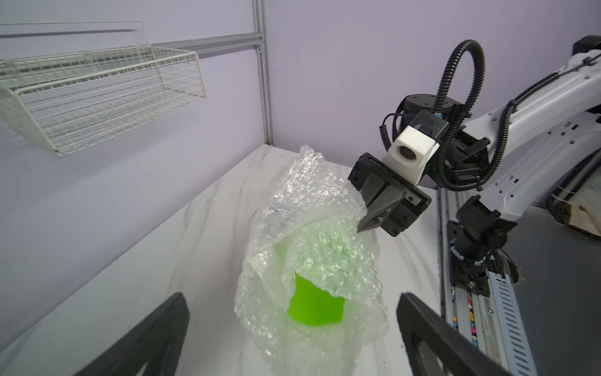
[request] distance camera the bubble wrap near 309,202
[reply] Approx. 15.1 centimetres.
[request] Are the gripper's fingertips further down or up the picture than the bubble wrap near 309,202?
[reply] Down.
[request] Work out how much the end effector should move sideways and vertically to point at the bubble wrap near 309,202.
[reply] Right: 0.9 centimetres, up: 1.0 centimetres.
